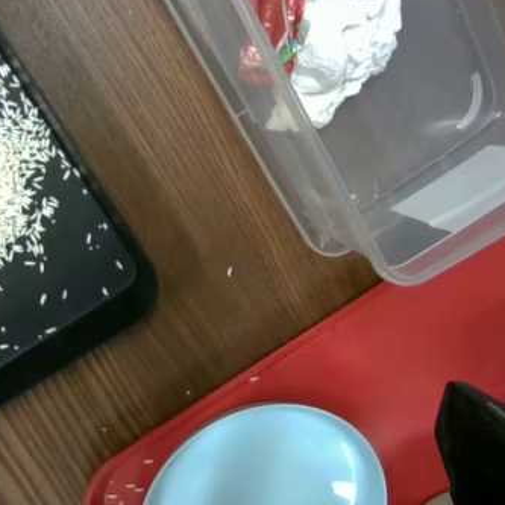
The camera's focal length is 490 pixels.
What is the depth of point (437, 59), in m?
0.334
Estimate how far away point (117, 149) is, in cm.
30.8
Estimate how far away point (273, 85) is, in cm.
22.1
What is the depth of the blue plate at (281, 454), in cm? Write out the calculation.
Real span ≈ 15.2 cm
Edge pixels: (175, 454), (375, 454)
Apparent span = 375 − 175 = 200 px
Depth = focal length × real span ÷ apparent span = 490 × 15.2 ÷ 200 = 37.2 cm
